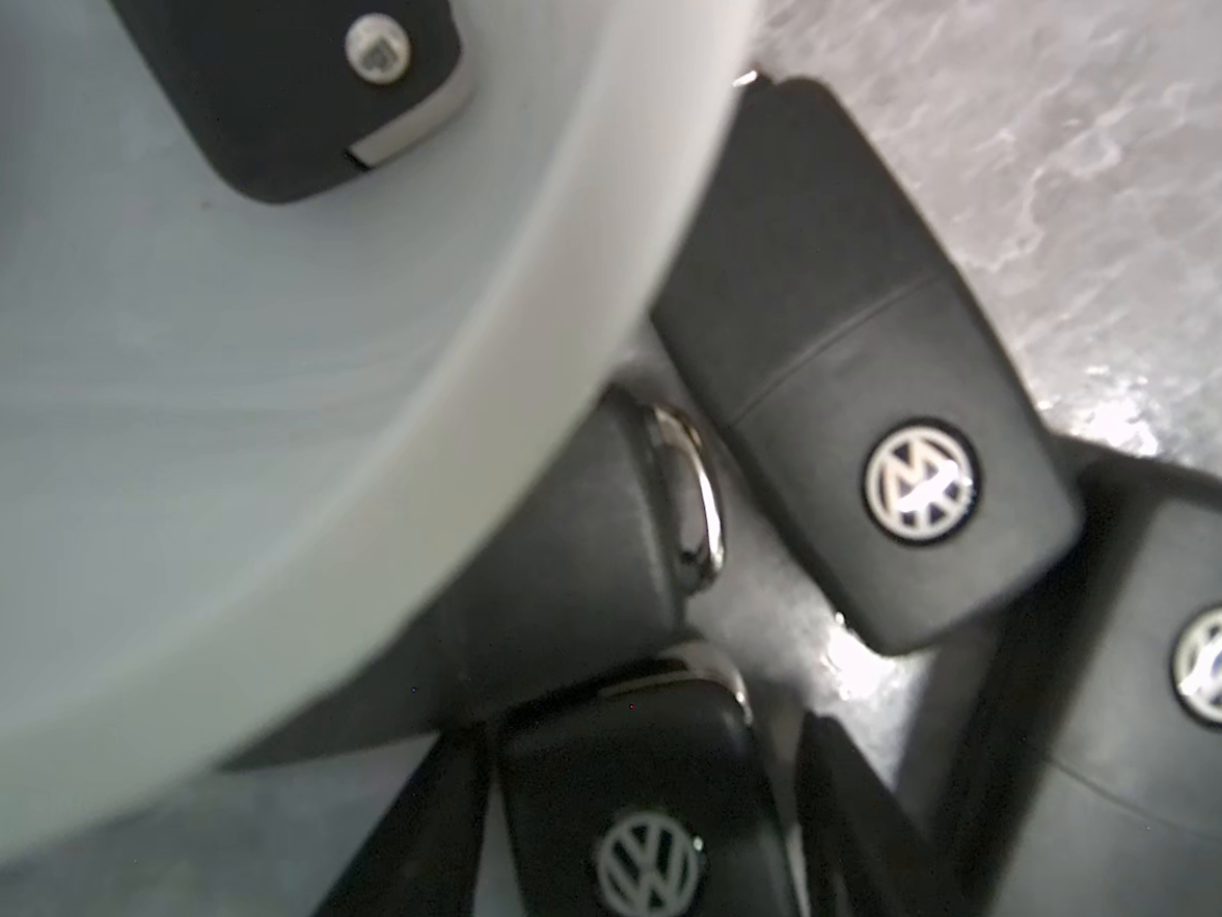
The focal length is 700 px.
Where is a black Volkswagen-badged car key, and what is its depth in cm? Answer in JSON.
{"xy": [635, 787], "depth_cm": 7.6}
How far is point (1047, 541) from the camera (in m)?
0.077
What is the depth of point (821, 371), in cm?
7.7
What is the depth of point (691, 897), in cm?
7.7
